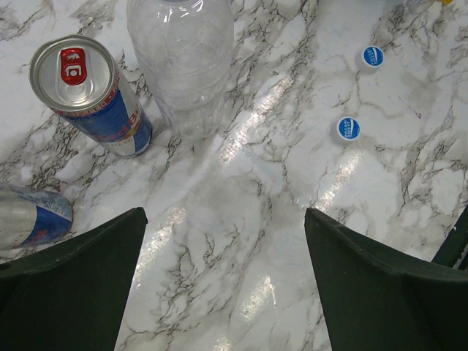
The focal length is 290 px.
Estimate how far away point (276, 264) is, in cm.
30.3
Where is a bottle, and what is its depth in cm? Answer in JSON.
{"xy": [183, 38], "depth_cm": 15.1}
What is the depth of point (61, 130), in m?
0.301
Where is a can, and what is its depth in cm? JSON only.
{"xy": [77, 78], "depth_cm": 17.7}
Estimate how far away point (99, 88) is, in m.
0.179
